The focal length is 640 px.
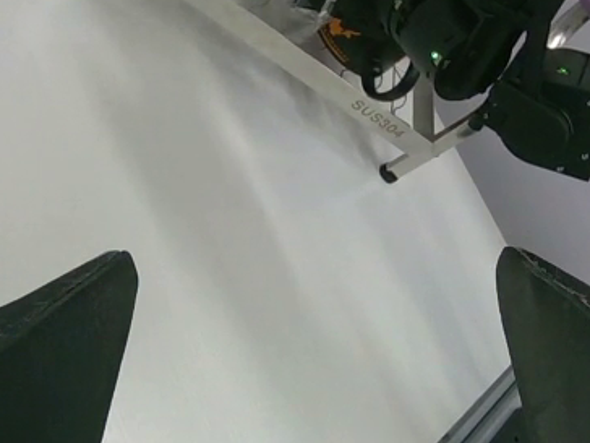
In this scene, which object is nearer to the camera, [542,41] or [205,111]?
[542,41]

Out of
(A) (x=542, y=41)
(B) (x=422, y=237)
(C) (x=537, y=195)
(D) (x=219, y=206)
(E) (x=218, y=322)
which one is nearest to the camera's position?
(A) (x=542, y=41)

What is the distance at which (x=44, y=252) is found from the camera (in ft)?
1.384

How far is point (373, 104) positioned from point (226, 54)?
15.1cm

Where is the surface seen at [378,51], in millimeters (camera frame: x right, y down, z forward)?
(82, -168, 615)

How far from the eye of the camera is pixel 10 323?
0.101m

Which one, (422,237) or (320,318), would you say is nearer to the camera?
(320,318)

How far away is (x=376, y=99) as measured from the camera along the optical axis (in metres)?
0.608

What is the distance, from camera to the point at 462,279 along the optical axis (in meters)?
0.717

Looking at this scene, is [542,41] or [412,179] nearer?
[542,41]

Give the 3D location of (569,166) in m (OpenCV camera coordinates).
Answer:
(0.168, -0.034, 0.380)

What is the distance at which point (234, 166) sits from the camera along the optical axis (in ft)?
1.832

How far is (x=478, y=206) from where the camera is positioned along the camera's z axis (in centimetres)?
80.1

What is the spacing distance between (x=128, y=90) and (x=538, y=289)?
1.478ft

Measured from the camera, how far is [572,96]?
0.360m

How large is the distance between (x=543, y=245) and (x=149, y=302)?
584 millimetres

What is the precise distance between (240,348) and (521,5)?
312mm

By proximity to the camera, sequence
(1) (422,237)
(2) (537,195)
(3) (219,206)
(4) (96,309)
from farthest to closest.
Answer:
(2) (537,195) > (1) (422,237) > (3) (219,206) > (4) (96,309)

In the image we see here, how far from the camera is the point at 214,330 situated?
484 millimetres

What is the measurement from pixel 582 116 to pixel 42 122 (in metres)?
0.362

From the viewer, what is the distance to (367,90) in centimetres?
62.5

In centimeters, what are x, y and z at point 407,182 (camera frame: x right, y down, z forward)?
(12.9, -4.5, 72.0)

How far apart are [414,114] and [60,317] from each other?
0.597 meters
